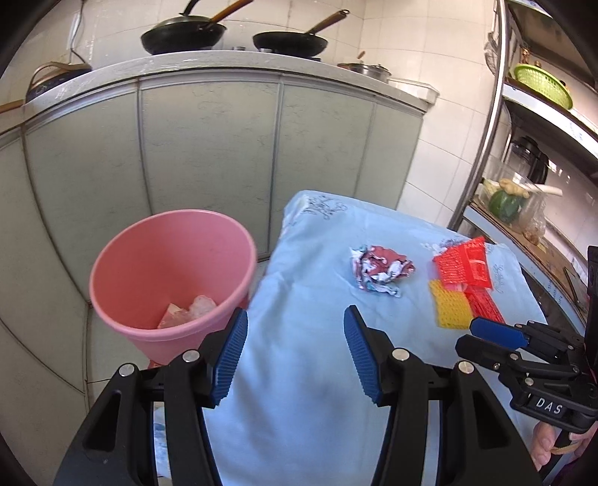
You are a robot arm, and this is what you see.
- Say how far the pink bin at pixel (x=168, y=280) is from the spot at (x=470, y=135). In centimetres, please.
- Around 119.6cm, point to point.
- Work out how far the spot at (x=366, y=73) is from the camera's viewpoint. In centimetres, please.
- I'd say 71.1cm.
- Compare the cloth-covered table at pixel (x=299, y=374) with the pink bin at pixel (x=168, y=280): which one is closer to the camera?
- The cloth-covered table sits closer.
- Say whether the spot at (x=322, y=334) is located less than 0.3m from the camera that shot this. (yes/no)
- yes
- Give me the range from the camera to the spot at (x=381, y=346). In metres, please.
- That's 0.083m.
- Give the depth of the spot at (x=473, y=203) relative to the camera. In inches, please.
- Close to 19.9in.
